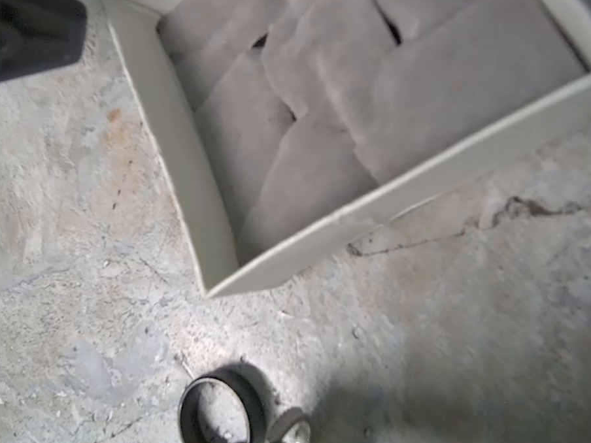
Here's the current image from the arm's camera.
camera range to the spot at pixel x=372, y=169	0.09 metres
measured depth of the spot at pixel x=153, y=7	0.11 metres
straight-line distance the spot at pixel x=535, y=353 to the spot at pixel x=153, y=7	0.12 metres
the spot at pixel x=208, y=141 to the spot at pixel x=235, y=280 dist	0.04 metres
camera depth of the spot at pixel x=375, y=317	0.11 metres
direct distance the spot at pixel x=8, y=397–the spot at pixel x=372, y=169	0.15 metres
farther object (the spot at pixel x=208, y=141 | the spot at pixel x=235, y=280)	the spot at pixel x=208, y=141
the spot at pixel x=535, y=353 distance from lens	0.10 metres
